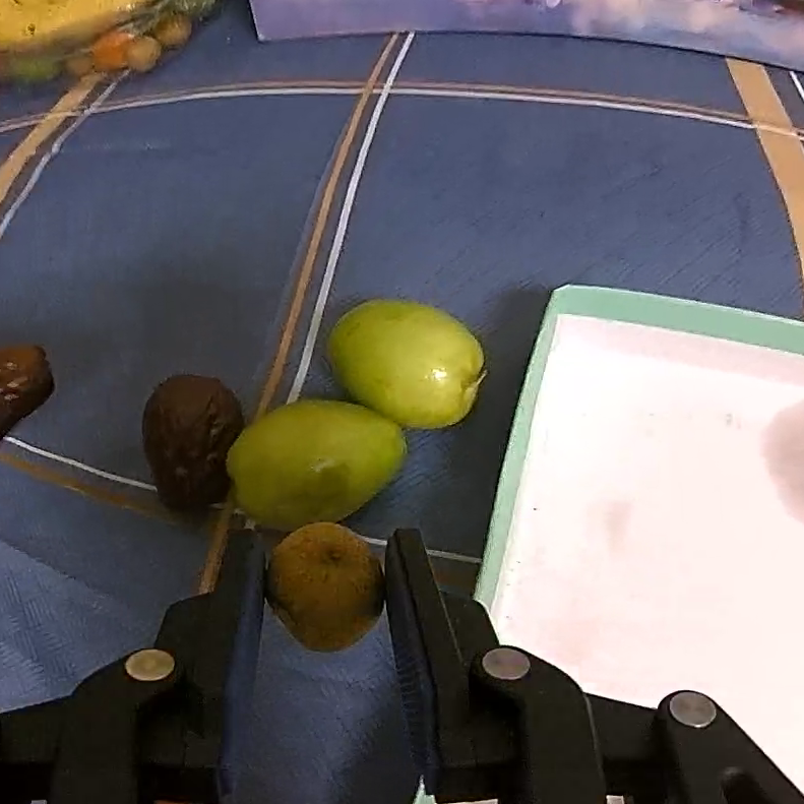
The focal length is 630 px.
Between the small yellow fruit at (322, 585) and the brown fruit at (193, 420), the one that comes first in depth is the small yellow fruit.
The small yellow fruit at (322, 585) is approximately 22 mm in width.
